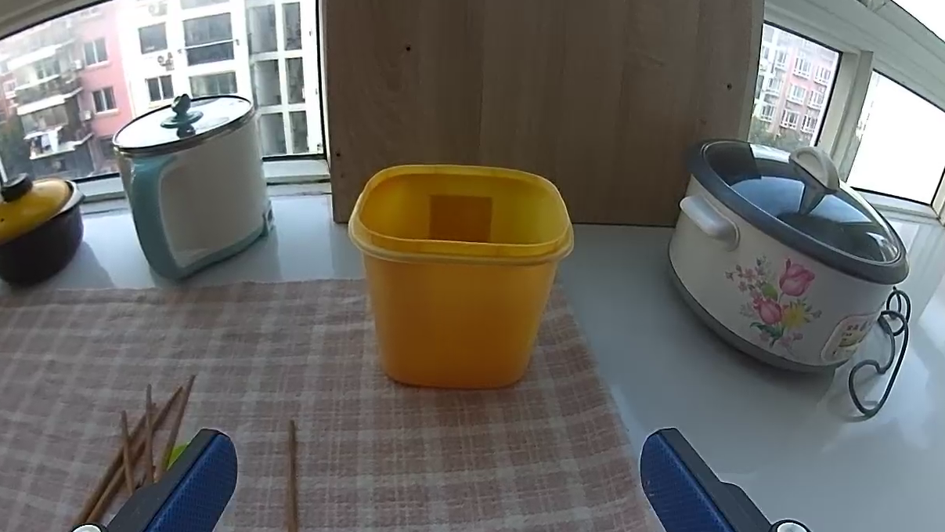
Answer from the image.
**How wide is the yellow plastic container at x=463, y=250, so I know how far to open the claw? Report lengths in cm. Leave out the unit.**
12.0

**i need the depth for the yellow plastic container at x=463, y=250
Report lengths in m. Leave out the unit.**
0.283

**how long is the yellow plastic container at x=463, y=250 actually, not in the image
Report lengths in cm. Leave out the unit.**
17.2

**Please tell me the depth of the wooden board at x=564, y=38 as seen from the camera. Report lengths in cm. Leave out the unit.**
47.8

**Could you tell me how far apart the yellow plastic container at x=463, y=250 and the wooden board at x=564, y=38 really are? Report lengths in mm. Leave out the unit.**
350

